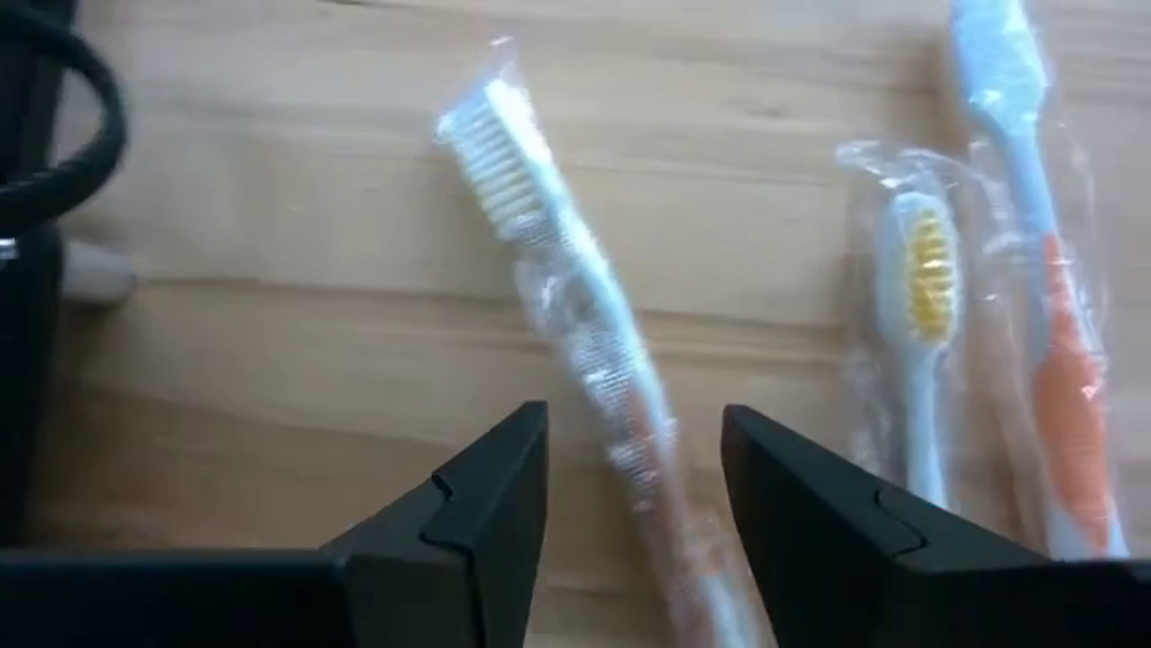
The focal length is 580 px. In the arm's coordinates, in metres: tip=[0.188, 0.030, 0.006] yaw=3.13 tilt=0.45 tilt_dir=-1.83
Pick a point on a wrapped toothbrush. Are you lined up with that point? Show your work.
Wrapped toothbrush: at (585, 342)
Going straight down, the gripper lands at: (633, 430)
Gap right in the image ~ -0.009 m
Gap up in the image ~ 0.017 m
Image right, in the arm's axes = (cos(yaw), sin(yaw)) = (cos(3.13), sin(3.13)) = (-1.000, 0.012)
Image up, in the arm's axes = (-sin(yaw), cos(yaw)) = (-0.012, -1.000)
Move = gap right * image right + gap up * image up = -0.009 * (-1.000, 0.012) + 0.017 * (-0.012, -1.000) = (0.009, -0.017) m
Goal = tip + move = (0.188, 0.030) + (0.009, -0.017) = (0.197, 0.013) m
Distance to move = sqrt(0.009**2 + (-0.017)**2) = 0.019 m
Lined up (within 0.02 m)? 0.019 < 0.02, so yes
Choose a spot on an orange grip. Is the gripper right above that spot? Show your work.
Orange grip: at (1054, 342)
Going straight down, the gripper lands at: (633, 430)
Gap right in the image ~ 0.079 m
Gap up in the image ~ 0.016 m
Image right, in the arm's axes = (cos(yaw), sin(yaw)) = (cos(3.13), sin(3.13)) = (-1.000, 0.012)
Image up, in the arm's axes = (-sin(yaw), cos(yaw)) = (-0.012, -1.000)
Move = gap right * image right + gap up * image up = 0.079 * (-1.000, 0.012) + 0.016 * (-0.012, -1.000) = (-0.079, -0.015) m
Goal = tip + move = (0.188, 0.030) + (-0.079, -0.015) = (0.109, 0.015) m
Distance to move = sqrt((-0.079)**2 + (-0.015)**2) = 0.080 m
Lined up (within 0.02 m)? 0.080 >= 0.02, so no
